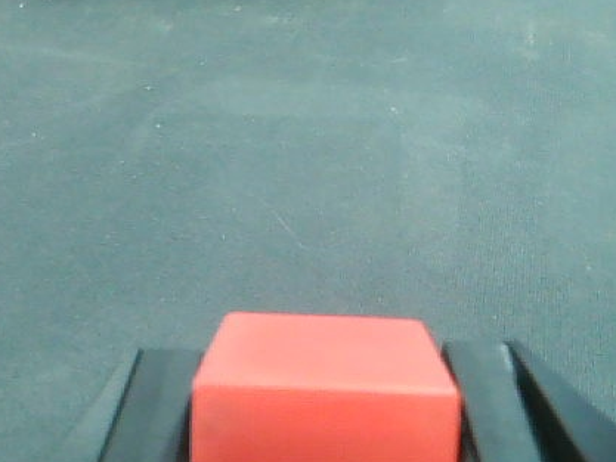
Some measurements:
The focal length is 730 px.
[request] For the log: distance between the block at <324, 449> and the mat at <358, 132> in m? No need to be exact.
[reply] 0.57m
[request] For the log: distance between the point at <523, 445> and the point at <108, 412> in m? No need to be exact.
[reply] 0.05m
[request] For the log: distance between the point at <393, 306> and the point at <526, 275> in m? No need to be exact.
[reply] 0.10m
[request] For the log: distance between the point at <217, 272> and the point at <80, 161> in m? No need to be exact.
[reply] 0.19m
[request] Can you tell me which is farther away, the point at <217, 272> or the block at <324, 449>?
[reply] the point at <217, 272>
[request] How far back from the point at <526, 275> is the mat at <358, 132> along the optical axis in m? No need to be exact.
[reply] 0.14m
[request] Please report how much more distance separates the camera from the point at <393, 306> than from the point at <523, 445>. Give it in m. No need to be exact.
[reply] 0.39m
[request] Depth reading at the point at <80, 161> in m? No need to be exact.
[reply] 0.61m
